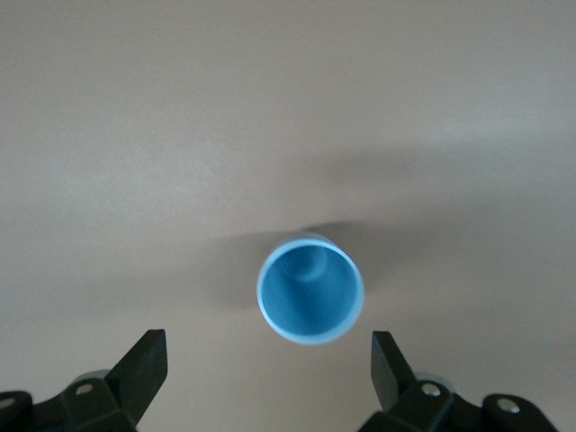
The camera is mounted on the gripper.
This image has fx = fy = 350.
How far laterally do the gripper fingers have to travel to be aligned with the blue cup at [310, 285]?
1.2 inches right
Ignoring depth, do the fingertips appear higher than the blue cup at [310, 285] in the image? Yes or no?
no
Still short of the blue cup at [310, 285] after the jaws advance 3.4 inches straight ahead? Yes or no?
yes
